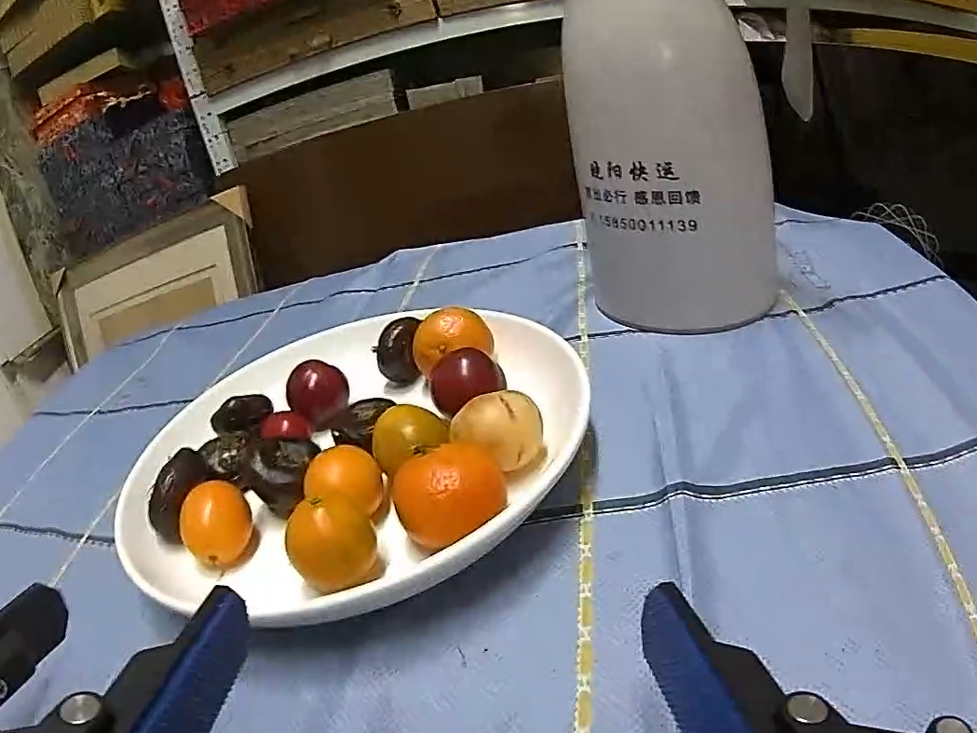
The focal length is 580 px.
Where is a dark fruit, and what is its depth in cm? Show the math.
Location: (467, 373)
Edges: (430, 393), (493, 361)
Size in the image = sqrt((493 - 430)**2 + (393 - 361)**2) = 71 px
Physical size ~ 3.6 cm
Distance = focal length * physical size / size in the image = 580 * 3.6 / 71 = 29.4 cm
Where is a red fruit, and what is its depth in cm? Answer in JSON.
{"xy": [291, 423], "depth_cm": 30.9}
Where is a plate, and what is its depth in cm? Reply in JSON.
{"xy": [538, 364], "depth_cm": 31.0}
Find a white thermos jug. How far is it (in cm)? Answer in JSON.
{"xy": [658, 74], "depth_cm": 26.4}
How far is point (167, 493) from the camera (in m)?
0.26
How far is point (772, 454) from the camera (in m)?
0.24
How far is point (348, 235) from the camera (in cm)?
114.3
